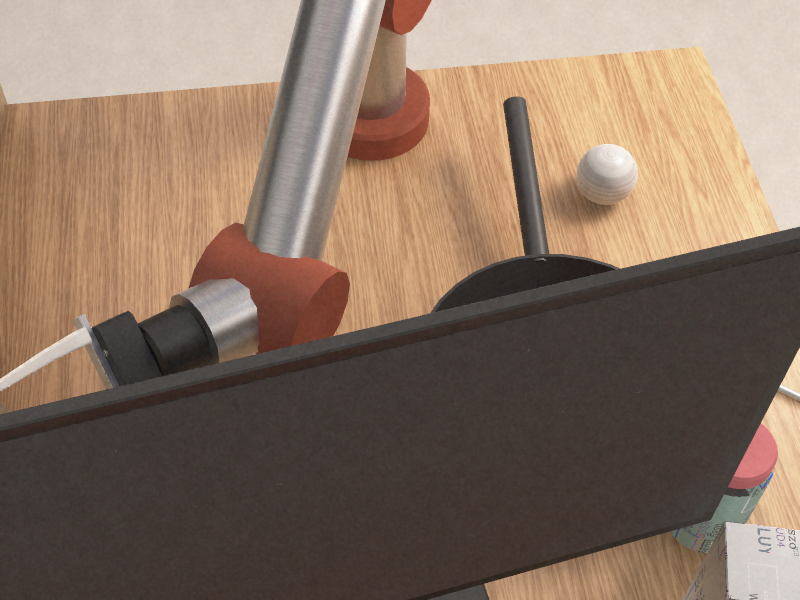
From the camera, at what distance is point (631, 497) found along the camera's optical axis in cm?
74.2

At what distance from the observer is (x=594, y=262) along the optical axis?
1.022m

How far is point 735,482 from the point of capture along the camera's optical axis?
0.818m

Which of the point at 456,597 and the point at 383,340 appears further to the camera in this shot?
the point at 456,597

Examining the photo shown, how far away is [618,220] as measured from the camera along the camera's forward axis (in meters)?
1.109

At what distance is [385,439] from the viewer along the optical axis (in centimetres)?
59.0

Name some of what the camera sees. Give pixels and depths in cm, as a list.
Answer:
- ball [607, 174]: 107.7 cm

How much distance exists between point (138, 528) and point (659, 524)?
1.213 ft

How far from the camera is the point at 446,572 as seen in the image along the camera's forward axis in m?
0.751

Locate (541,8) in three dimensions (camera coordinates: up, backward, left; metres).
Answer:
(0.591, -2.396, -0.287)

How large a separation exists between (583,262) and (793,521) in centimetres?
27.3

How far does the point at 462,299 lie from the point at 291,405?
19.10 inches

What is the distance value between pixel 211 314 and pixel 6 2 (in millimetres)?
1760

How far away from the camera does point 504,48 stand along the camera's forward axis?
232.3 centimetres

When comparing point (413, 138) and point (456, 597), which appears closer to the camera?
point (456, 597)

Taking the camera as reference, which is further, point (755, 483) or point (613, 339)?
point (755, 483)

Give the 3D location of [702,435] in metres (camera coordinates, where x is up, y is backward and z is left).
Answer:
(-0.080, -0.699, -0.179)

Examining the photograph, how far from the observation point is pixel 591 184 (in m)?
1.086
